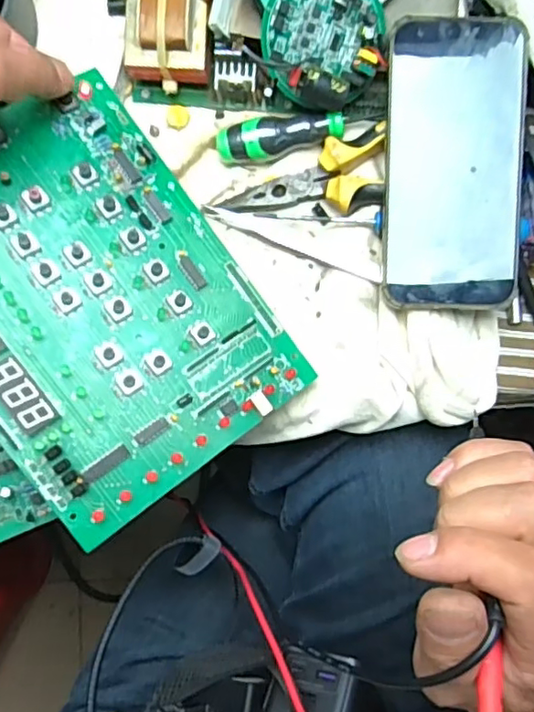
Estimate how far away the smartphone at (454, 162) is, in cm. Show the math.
Edges: (460, 17), (449, 309)
Actual span across the view ≈ 16.9 cm
Span in pixels = √((460 - 449)² + (309 - 17)²) = 292 px
Focal length ≈ 600 px
Depth = focal length × actual span / span in pixels = 600 × 16.9 / 292 = 34.7 cm
